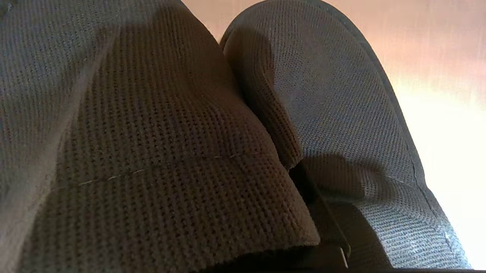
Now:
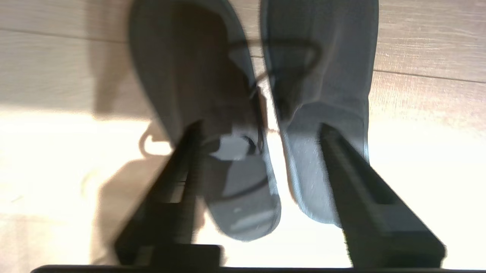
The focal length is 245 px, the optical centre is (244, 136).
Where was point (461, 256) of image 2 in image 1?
out of view
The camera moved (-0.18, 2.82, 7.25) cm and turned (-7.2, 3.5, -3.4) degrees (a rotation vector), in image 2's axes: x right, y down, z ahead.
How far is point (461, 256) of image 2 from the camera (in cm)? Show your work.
Match in image 1: out of view, so can't triangulate
Depth by eye ≈ 29.7 cm
